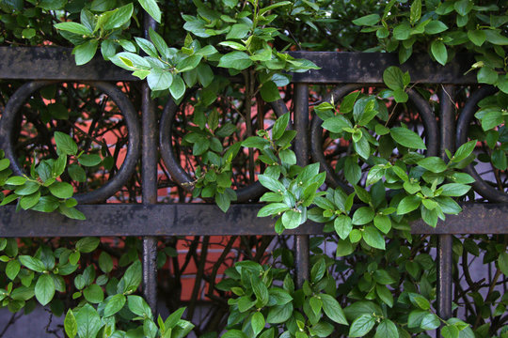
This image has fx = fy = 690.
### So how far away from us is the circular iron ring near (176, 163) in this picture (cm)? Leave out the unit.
91.8

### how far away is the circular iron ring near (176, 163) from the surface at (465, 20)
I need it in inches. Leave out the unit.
16.4

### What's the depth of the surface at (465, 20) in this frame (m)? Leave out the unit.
0.882

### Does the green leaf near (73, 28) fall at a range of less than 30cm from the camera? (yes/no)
no

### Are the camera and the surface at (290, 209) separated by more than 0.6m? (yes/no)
yes

